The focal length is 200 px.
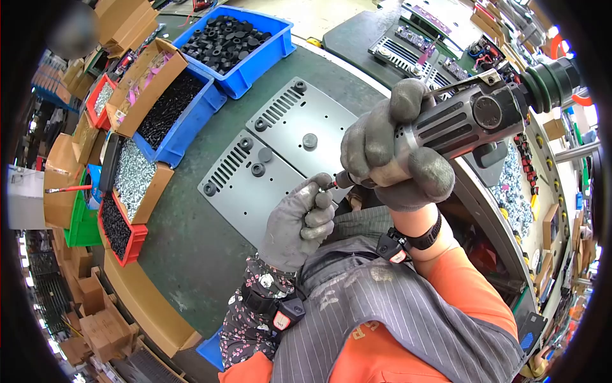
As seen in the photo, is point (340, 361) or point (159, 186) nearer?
point (340, 361)

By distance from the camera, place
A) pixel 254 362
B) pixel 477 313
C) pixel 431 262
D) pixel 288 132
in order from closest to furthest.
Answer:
pixel 477 313 → pixel 254 362 → pixel 431 262 → pixel 288 132

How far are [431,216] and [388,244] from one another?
7.0cm

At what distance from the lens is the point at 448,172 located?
9.7 cm

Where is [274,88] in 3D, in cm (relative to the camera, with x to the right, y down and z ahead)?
(-7.1, -23.4, 36.9)

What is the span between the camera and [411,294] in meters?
0.217

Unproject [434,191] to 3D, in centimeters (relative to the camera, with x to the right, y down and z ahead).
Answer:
(7.9, -0.4, 10.5)

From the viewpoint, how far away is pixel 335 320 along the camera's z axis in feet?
0.720

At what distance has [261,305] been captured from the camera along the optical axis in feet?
0.802

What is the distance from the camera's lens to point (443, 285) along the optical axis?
210 mm

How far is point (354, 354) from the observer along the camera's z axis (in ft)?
0.562

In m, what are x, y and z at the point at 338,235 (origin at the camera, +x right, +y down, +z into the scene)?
(0.085, 0.106, 0.532)

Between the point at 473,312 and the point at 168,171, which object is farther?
the point at 168,171

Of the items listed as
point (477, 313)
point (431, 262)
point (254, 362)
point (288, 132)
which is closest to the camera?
point (477, 313)

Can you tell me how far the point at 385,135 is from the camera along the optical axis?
0.116 meters

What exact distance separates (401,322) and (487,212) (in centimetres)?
43.2

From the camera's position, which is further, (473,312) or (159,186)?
(159,186)

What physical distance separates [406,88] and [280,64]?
379mm

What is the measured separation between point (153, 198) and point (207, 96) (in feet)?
0.837

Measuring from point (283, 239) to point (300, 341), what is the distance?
0.143 metres

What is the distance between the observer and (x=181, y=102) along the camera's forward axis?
1.121ft

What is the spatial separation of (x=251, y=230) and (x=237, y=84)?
0.964ft

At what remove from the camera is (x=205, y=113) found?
1.139ft
